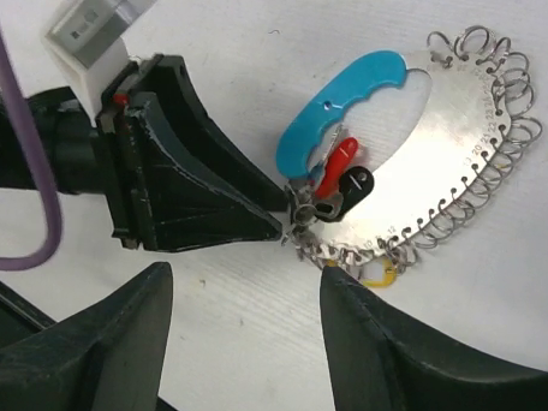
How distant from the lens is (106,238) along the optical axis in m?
0.434

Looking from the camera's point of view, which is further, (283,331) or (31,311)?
(31,311)

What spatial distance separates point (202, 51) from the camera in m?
0.408

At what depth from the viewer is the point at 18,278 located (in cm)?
47.9

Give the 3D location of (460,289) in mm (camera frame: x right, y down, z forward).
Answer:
(119, 53, 304)

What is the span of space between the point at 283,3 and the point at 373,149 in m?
0.143

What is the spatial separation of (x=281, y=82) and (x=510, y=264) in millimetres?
208

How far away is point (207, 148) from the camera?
0.299m

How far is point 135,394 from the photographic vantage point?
10.0 cm

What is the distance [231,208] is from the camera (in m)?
0.286

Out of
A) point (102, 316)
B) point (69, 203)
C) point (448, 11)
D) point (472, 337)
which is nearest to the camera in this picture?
point (102, 316)

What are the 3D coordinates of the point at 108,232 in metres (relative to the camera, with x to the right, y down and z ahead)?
(-0.154, 0.025, 0.433)

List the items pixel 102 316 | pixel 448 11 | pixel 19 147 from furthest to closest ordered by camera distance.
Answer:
1. pixel 448 11
2. pixel 19 147
3. pixel 102 316

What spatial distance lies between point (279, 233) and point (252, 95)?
0.135 meters

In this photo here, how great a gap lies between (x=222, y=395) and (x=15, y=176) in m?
0.223

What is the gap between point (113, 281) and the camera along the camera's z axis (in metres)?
0.425

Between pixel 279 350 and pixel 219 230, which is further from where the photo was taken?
pixel 279 350

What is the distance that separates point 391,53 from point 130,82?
182mm

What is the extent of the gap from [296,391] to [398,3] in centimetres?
28.9

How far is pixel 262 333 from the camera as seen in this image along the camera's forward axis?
0.358 meters

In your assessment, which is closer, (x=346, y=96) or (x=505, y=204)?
(x=505, y=204)

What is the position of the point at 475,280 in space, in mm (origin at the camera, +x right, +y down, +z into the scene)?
(127, 48, 302)

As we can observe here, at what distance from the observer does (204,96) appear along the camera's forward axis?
0.402 metres
